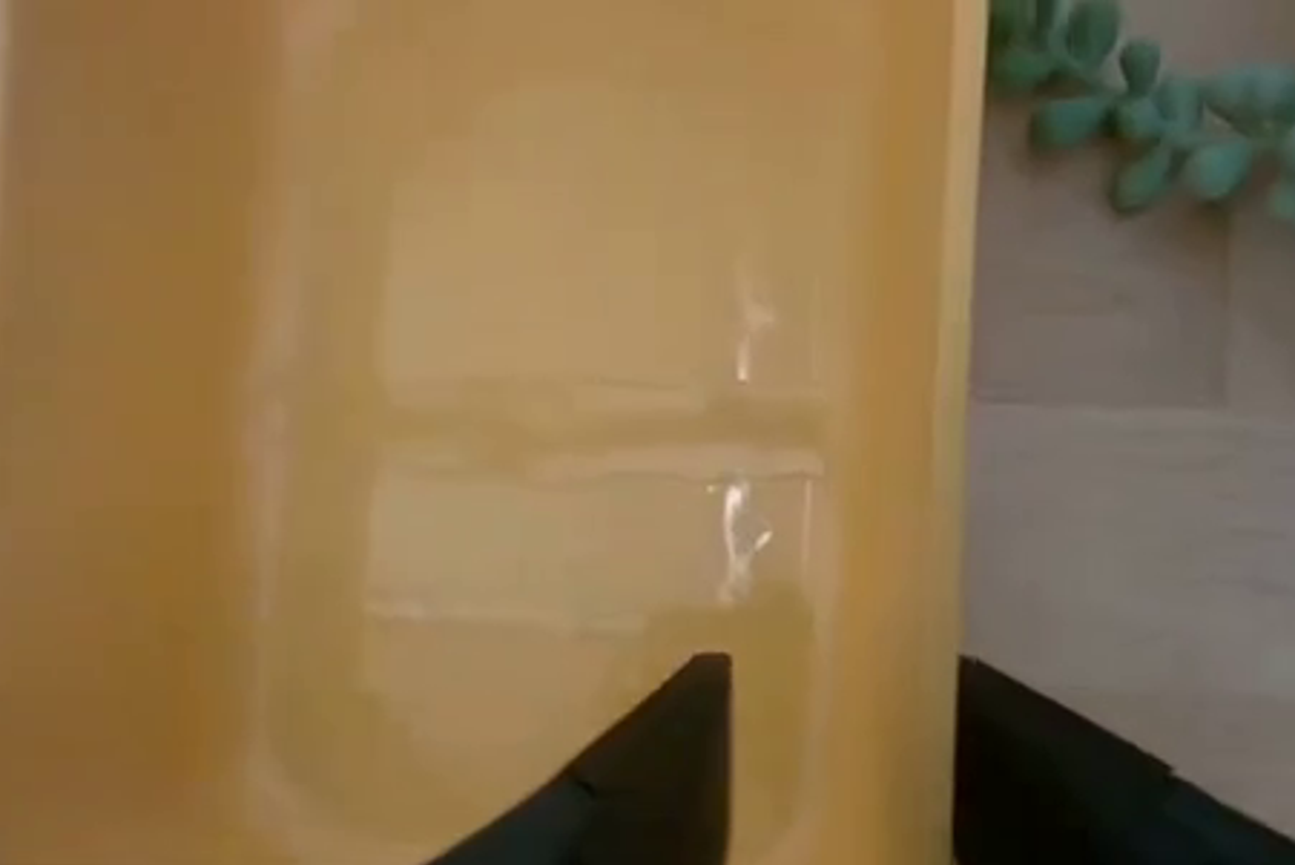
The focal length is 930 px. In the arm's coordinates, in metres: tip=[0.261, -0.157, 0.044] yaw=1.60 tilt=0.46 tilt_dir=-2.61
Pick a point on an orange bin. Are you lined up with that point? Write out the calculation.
Orange bin: at (518, 432)
Where the gripper would land: (869, 650)
Offset right in the image ~ -0.063 m
Offset up in the image ~ 0.037 m
Image right, in the arm's axes = (cos(yaw), sin(yaw)) = (cos(1.60), sin(1.60)) = (-0.029, 1.000)
Image up, in the arm's axes = (-sin(yaw), cos(yaw)) = (-1.000, -0.029)
Move = offset right * image right + offset up * image up = -0.063 * (-0.029, 1.000) + 0.037 * (-1.000, -0.029) = (-0.035, -0.064) m
Target = tip + move = (0.261, -0.157) + (-0.035, -0.064) = (0.226, -0.221) m
Length of the move = sqrt((-0.035)**2 + (-0.064)**2) = 0.073 m
Lined up (within 0.02 m)? 0.073 >= 0.02, so no
